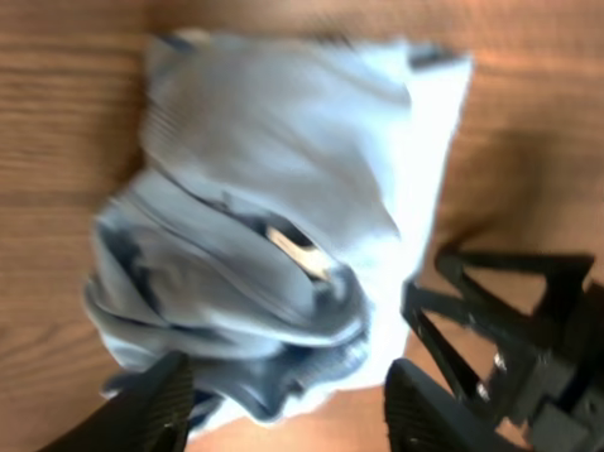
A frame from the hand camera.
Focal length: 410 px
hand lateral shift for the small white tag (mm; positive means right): 9
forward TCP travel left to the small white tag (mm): 81
